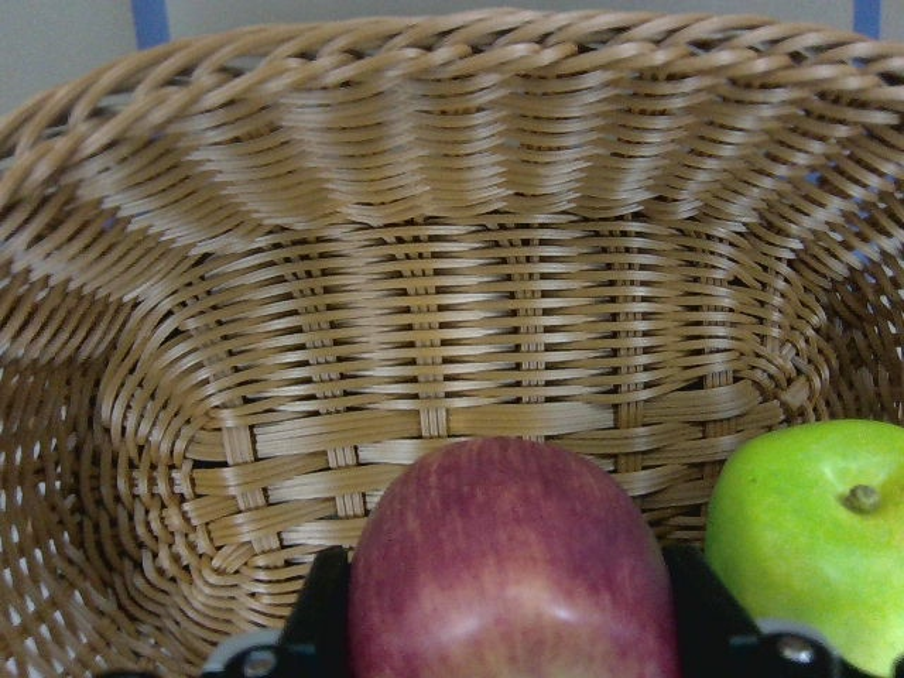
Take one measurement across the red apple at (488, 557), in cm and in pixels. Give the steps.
Physical span ≈ 6.8 cm
Endpoints: (353, 557), (661, 557)
Apparent span = 661 − 353 = 308 px
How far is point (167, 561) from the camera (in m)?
0.206
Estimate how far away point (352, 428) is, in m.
0.207
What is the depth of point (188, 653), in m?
0.213
